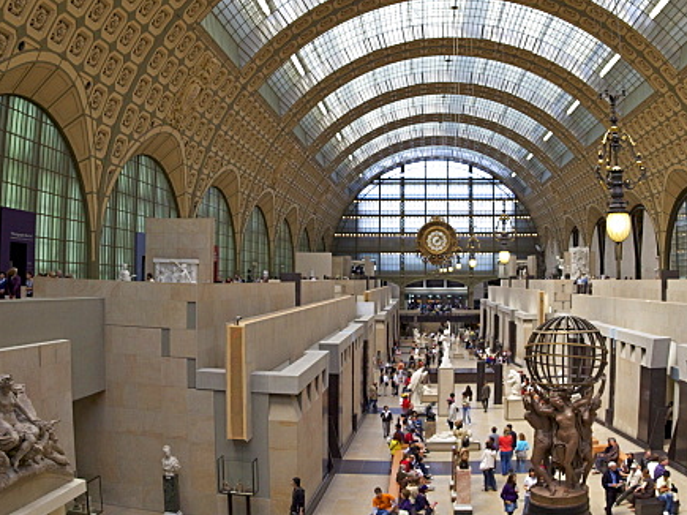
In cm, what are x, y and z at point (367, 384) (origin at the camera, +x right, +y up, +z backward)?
(99, -496, -3324)

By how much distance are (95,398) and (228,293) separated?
3.44m

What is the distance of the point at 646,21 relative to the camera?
36.4 meters

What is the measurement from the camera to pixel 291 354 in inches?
774

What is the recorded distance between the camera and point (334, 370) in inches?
850

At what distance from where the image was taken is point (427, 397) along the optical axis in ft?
110

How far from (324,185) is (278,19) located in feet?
107

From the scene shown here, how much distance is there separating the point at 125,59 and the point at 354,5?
15.2 m

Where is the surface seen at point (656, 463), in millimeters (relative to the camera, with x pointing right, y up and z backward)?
(6773, -4408, -18020)

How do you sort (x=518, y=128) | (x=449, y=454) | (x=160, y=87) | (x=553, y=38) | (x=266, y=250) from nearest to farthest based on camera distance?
(x=449, y=454), (x=160, y=87), (x=553, y=38), (x=266, y=250), (x=518, y=128)

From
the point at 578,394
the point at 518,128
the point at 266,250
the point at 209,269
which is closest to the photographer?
the point at 578,394

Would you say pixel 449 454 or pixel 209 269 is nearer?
pixel 209 269

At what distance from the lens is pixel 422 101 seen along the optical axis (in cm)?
6882

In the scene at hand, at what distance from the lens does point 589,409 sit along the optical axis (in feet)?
47.9

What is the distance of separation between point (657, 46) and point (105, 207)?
82.9 feet

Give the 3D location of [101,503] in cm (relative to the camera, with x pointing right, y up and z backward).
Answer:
(-491, -497, -1751)

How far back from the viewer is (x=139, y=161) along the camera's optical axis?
33741 millimetres

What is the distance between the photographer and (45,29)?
2334cm

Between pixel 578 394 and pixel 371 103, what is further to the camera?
pixel 371 103

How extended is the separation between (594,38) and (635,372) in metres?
24.1

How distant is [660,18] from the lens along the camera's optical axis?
3557cm

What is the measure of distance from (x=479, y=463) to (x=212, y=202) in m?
25.2

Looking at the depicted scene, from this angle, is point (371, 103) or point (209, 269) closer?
point (209, 269)
